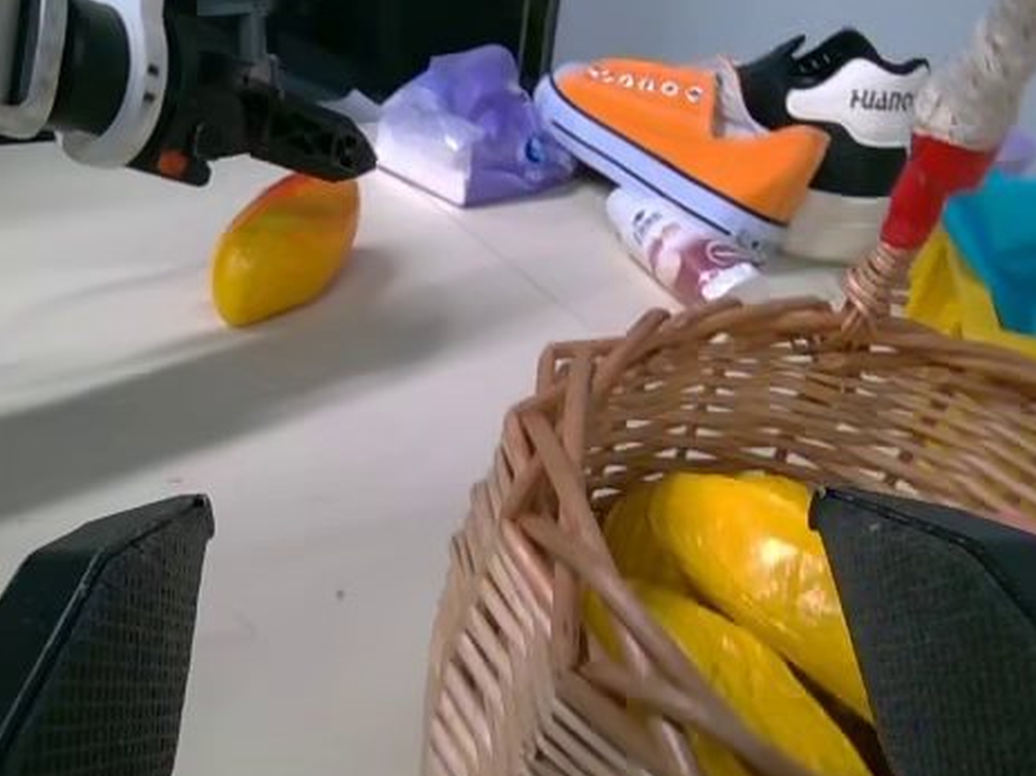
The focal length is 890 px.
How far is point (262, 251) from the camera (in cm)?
41.4
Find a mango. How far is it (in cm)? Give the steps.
Location: (280, 249)
Endpoints: (248, 203), (323, 289)
Size in pixels = √((323 − 248)² + (289 − 203)²) = 114 px
Physical size ≈ 5.6 cm
Distance from the camera = focal length × physical size / size in pixels = 890 × 5.6 / 114 = 43.7 cm
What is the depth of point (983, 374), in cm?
24.4
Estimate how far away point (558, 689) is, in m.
0.14
